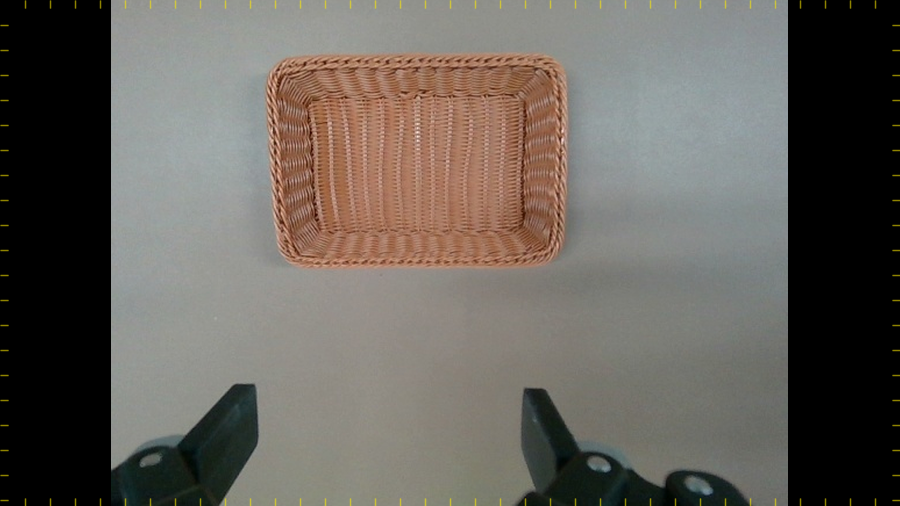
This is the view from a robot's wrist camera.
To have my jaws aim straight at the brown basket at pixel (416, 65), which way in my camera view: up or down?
To point right at the brown basket at pixel (416, 65), the image-frame shift for the gripper is up.
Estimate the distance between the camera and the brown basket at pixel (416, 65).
From the viewpoint of this photo, the brown basket at pixel (416, 65) is 20.2 inches away.
